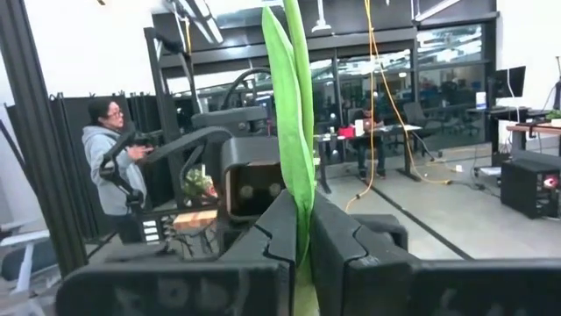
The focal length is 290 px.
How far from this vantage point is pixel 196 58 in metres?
4.591

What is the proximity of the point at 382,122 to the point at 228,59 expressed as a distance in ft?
8.653

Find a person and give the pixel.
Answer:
[112, 195]

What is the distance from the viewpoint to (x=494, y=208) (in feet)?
9.663

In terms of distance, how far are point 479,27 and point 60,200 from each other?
5.641 metres

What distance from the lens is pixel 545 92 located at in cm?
310.6

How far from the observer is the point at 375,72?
4525 mm

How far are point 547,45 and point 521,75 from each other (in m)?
0.572

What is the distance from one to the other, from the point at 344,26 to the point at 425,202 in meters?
2.925

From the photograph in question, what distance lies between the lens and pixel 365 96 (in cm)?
447.7

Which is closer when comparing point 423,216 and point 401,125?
point 423,216

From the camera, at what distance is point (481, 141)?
15.269 ft

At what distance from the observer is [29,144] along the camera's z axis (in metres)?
0.452

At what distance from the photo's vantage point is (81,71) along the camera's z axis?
11.136 feet

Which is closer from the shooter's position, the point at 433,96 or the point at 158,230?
the point at 158,230

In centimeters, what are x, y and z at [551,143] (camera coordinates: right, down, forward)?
(273.5, -11.7, 283.1)

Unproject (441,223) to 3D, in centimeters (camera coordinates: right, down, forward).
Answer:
(159.9, 67.0, 278.9)

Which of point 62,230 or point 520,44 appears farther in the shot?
point 520,44
